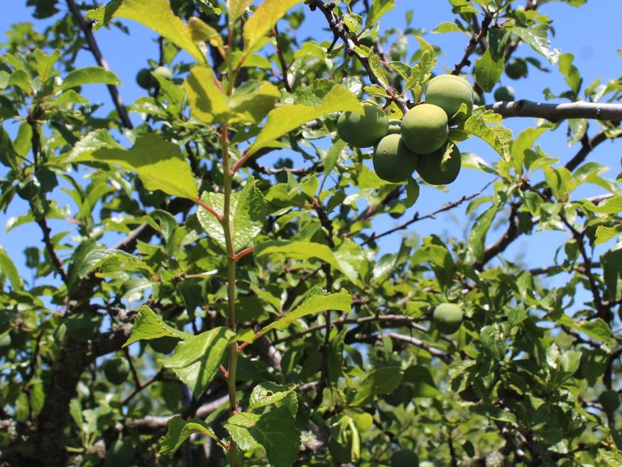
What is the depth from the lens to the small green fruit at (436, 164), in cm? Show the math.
Opposite edges: (417, 163), (461, 163)
True span parallel to the image plane ≈ 3.1 cm
Apparent span = 461 − 417 = 44 px
Focal length ≈ 940 px
Distance = focal length × true span ÷ apparent span = 940 × 3.1 ÷ 44 = 66.2 cm
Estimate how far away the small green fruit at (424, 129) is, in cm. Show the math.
Opposite edges: (424, 103), (424, 155)
True span parallel to the image plane ≈ 3.4 cm
Apparent span = 155 − 103 = 52 px
Distance = focal length × true span ÷ apparent span = 940 × 3.4 ÷ 52 = 61.5 cm
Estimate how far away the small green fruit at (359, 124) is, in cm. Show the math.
Opposite edges: (336, 124), (388, 124)
True span parallel to the image plane ≈ 3.7 cm
Apparent span = 388 − 336 = 52 px
Distance = focal length × true span ÷ apparent span = 940 × 3.7 ÷ 52 = 66.9 cm
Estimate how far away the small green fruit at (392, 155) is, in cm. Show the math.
Opposite edges: (394, 133), (394, 183)
True span parallel to the image plane ≈ 3.5 cm
Apparent span = 183 − 133 = 50 px
Distance = focal length × true span ÷ apparent span = 940 × 3.5 ÷ 50 = 65.8 cm
